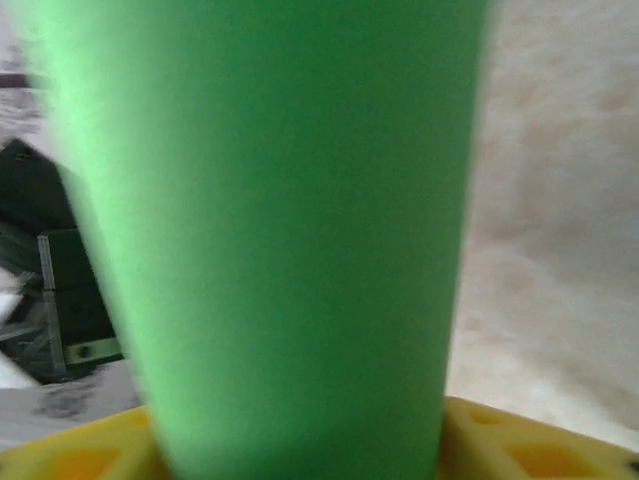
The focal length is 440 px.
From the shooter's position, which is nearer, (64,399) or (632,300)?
(632,300)

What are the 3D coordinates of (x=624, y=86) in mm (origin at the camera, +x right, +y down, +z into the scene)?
(268, -135, 389)

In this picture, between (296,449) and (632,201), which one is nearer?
(296,449)

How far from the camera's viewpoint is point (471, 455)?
0.235 ft

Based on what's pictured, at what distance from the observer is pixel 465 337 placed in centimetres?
38.8

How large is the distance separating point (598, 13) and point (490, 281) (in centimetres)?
31.5

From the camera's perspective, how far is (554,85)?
46.4 centimetres

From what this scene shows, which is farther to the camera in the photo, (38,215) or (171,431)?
(38,215)

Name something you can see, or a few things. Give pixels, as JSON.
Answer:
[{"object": "blurred green sheet", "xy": [290, 206]}]

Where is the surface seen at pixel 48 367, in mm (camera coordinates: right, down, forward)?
(-178, 84, 276)

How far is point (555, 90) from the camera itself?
459 millimetres

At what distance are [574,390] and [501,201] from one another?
8.03 inches

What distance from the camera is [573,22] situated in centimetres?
49.2

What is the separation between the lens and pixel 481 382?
351 millimetres

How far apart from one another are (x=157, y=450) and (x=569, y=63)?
53.3cm

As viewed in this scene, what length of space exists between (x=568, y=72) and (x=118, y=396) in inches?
31.83

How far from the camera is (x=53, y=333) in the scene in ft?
0.623

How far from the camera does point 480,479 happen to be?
0.069 m
